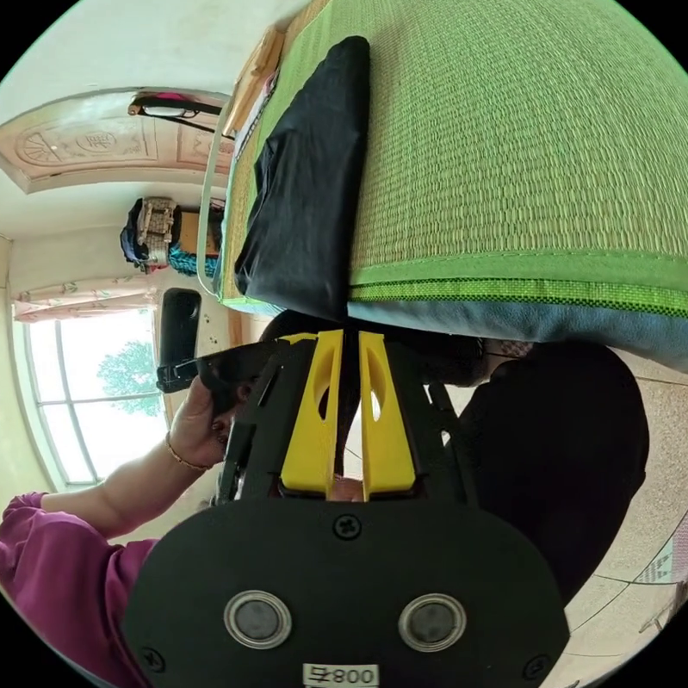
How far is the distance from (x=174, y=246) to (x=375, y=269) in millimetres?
2423

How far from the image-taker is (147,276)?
2126mm

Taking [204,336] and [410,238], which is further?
[204,336]

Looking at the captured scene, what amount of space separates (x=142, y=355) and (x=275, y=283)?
3184mm

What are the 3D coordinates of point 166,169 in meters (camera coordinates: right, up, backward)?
(-1.449, 1.400, -1.309)

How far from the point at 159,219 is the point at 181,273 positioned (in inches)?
36.40

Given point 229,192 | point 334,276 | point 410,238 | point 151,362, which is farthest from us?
point 151,362

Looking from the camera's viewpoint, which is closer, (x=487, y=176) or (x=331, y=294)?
(x=487, y=176)

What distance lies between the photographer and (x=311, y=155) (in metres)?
0.267

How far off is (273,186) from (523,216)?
39.6 cm

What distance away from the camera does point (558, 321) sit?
109 mm

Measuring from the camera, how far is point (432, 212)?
15.0cm

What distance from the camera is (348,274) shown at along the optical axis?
9.12 inches

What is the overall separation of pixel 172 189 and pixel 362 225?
7.567 feet

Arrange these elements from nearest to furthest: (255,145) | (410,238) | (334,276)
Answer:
1. (410,238)
2. (334,276)
3. (255,145)

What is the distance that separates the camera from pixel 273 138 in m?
0.344

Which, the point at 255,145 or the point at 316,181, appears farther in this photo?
the point at 255,145

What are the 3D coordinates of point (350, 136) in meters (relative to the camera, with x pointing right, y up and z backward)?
(0.006, 0.229, -0.207)

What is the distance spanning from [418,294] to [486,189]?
0.291 feet

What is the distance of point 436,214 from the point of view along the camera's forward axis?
0.484 feet

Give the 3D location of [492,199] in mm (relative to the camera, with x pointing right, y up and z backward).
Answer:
(91, 89, -115)

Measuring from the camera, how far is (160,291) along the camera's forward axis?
228.4 centimetres

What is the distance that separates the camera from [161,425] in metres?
2.705
